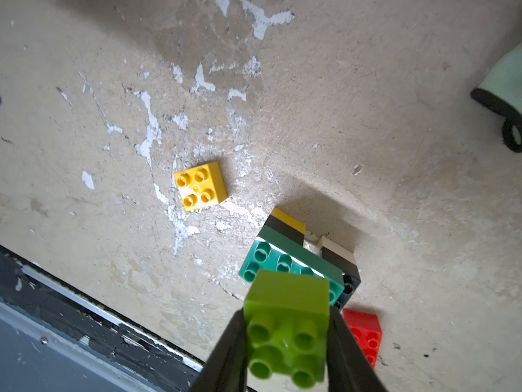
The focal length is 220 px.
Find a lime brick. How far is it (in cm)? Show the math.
Pixel: (286, 302)
Edge pixels: (246, 325), (327, 332)
Apparent size = √((327 - 246)² + (332 - 325)²) = 81 px
True size ≈ 2.9 cm
Distance = focal length · true size / apparent size = 220 · 2.9 / 81 = 7.9 cm
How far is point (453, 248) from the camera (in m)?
0.181
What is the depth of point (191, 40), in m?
0.174
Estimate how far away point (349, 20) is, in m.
0.156
